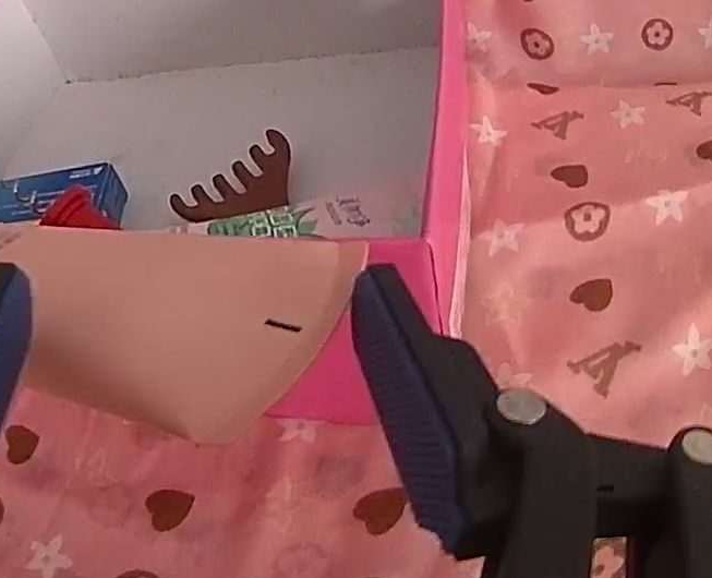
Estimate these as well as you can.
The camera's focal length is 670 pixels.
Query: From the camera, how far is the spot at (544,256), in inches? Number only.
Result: 11.1
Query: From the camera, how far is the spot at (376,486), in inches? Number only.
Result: 9.3
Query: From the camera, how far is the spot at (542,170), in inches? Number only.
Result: 12.5
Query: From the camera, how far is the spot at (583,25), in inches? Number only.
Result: 14.0
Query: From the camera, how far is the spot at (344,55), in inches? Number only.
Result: 15.7
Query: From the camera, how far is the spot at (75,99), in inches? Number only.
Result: 16.7
